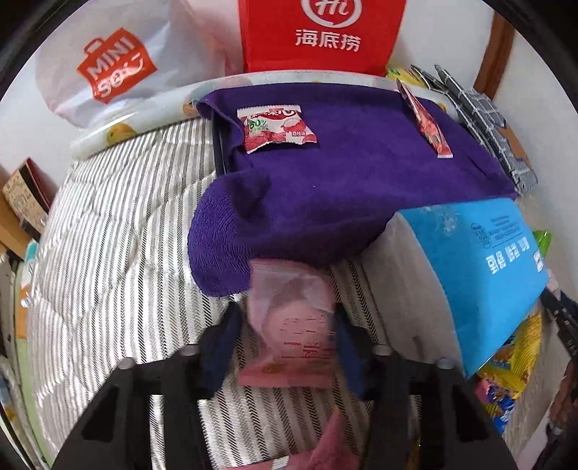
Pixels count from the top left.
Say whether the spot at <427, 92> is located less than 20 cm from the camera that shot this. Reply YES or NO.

NO.

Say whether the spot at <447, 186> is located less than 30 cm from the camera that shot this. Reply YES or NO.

YES.

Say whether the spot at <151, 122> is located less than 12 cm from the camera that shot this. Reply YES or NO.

NO.

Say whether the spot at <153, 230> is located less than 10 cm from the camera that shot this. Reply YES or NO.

NO.

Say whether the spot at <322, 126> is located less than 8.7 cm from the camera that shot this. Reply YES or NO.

NO.

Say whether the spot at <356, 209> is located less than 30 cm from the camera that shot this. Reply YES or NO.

YES.

